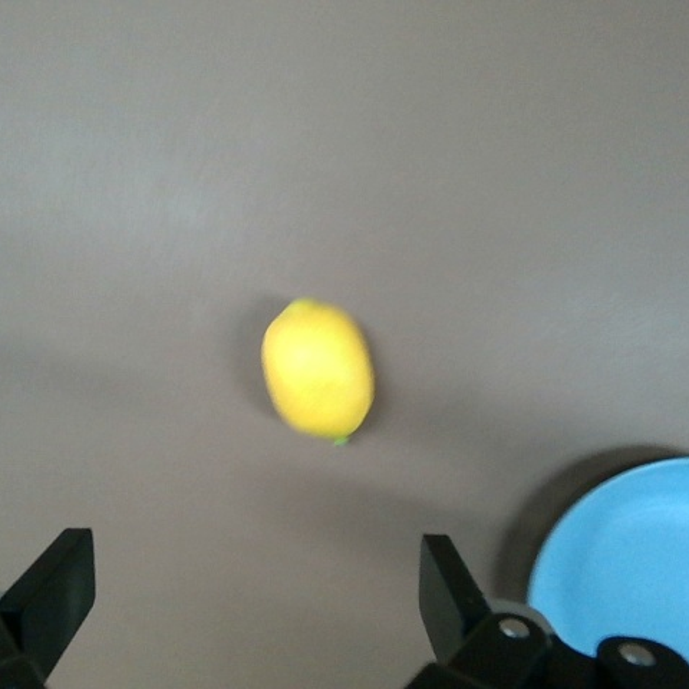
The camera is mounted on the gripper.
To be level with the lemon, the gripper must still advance 15.9 cm.
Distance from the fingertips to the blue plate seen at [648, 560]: 32.8 cm.
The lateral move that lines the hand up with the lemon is 2.4 cm to the right.
